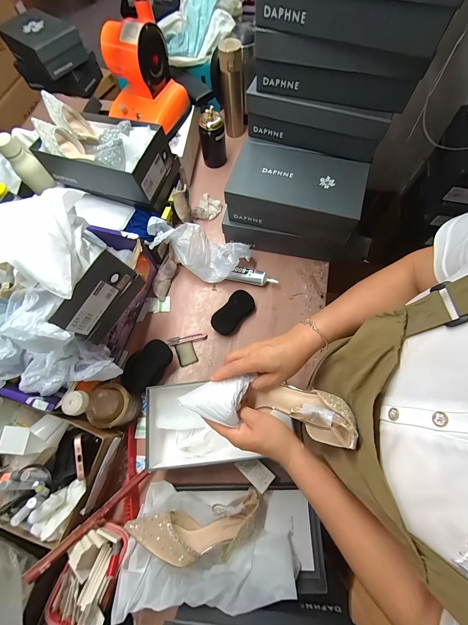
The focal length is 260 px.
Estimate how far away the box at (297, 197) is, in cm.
62.1
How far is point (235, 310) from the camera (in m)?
0.65
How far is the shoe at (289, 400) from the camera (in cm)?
37.2
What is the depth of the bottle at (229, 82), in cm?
80.0
